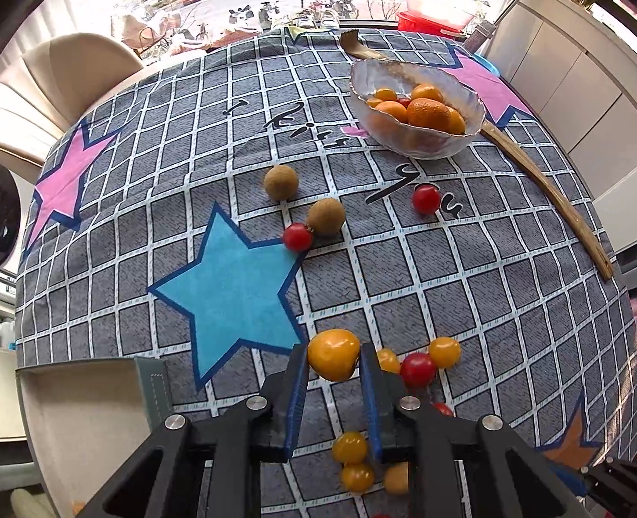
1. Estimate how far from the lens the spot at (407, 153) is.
20.7cm
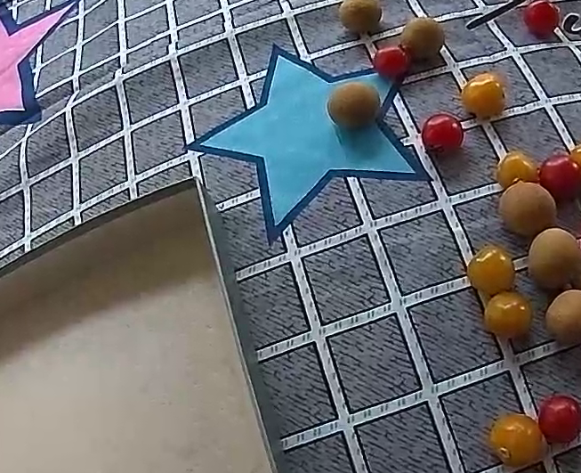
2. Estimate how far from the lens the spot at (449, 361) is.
23.3cm
